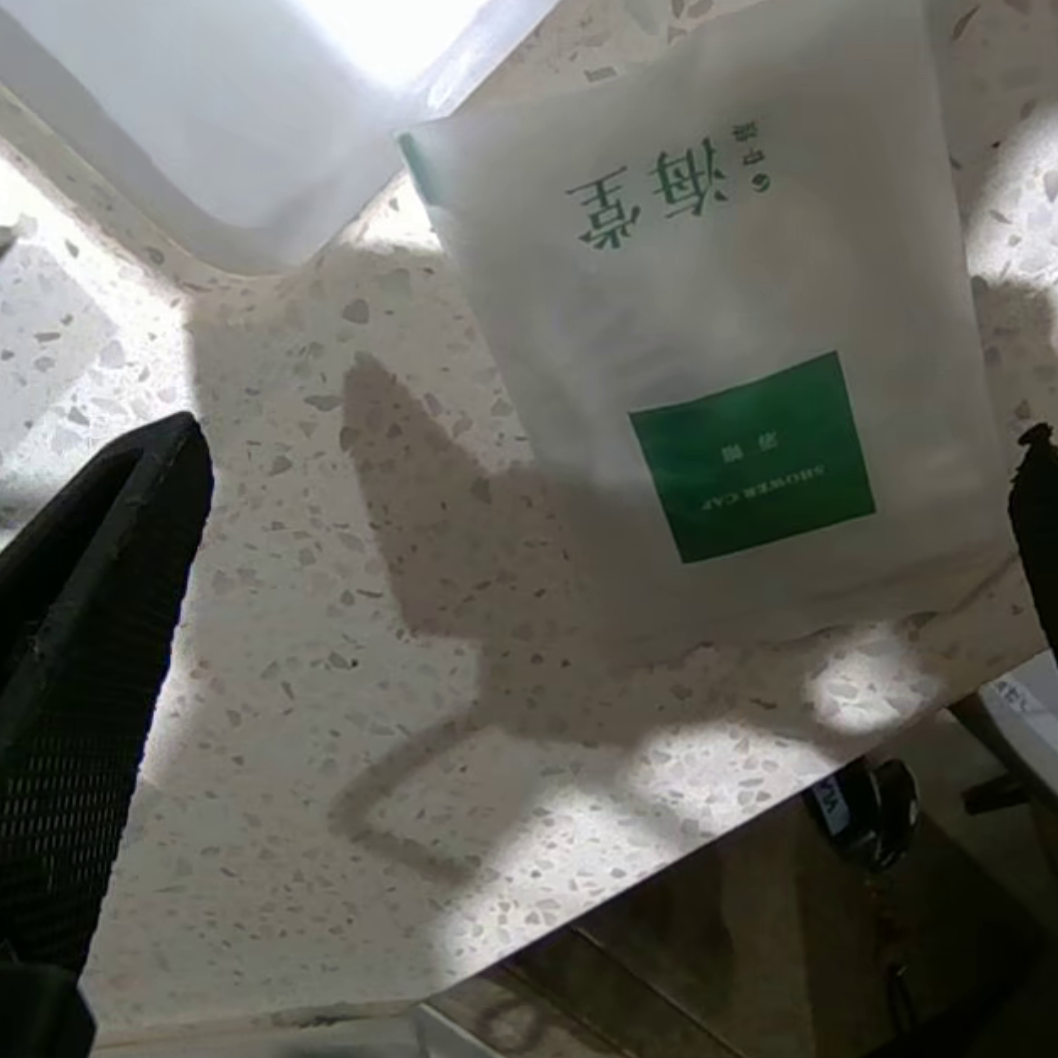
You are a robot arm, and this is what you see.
Operator: Hey, how wide's the green label at 758,461? Tell me briefly.
Robot: Approximately 2.9 cm.
Operator: Find the depth of the green label at 758,461. Tell me briefly.
Robot: 15.6 cm from the camera.
